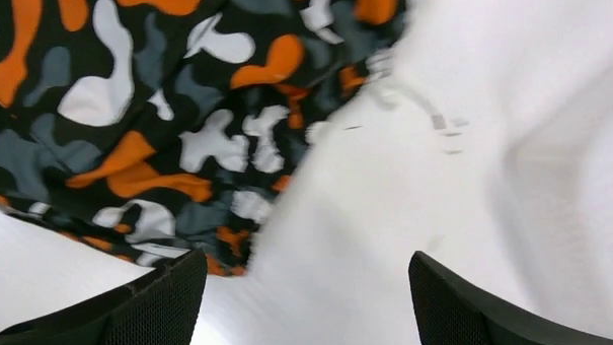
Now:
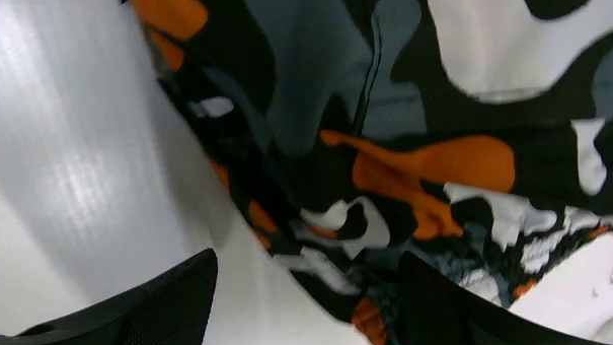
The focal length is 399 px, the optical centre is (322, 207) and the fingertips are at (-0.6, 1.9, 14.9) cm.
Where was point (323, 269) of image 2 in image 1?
[162, 251]
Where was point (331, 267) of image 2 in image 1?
[165, 248]
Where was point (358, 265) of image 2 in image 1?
[177, 238]
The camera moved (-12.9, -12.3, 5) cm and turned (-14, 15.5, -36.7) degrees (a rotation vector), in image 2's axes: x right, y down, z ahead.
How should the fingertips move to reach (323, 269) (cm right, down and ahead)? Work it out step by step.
Same point in image 1: (162, 251)
Lens distortion: small
Without the rotation = (162, 251) rotated by (14, -15.5, 36.7) degrees = (56, -7)
Disparity in y = -7 - 269 = -276 px
Pixels from centre = -7 - 207 = -214 px
Depth = (focal length * move down - pixels from centre * move ahead) / disparity = (399 * (-12.3) - (-214) * 5) / (-276) = (-4907.7 - (-1070)) / (-276) = -3837.7 / (-276) = 13.9 cm
Right of the camera = (x - centre x) * depth / focal length = (323 - 322) * 13.9 / 399 = 0.0 cm
Down from the camera = (y - centre y) * depth / focal length = (269 - 207) * 13.9 / 399 = 2.2 cm
Offset = (right, down, depth) - fingertips = (0.0, 2.2, 13.9) - (-0.6, 1.9, 14.9) = (0.6, 0.3, -1.0) cm
Would closing now pinch that exact spot? yes
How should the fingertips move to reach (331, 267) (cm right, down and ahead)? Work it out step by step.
Same point in image 1: (165, 248)
Lens distortion: small
Without the rotation = (165, 248) rotated by (14, -15.5, 36.7) degrees = (62, -8)
Disparity in y = -8 - 267 = -275 px
Pixels from centre = -8 - 207 = -215 px
Depth = (focal length * move down - pixels from centre * move ahead) / disparity = (399 * (-12.3) - (-215) * 5) / (-275) = (-4907.7 - (-1075)) / (-275) = -3832.7 / (-275) = 13.9 cm
Right of the camera = (x - centre x) * depth / focal length = (331 - 322) * 13.9 / 399 = 0.3 cm
Down from the camera = (y - centre y) * depth / focal length = (267 - 207) * 13.9 / 399 = 2.1 cm
Offset = (right, down, depth) - fingertips = (0.3, 2.1, 13.9) - (-0.6, 1.9, 14.9) = (0.9, 0.2, -1.0) cm
Would closing now pinch that exact spot? yes
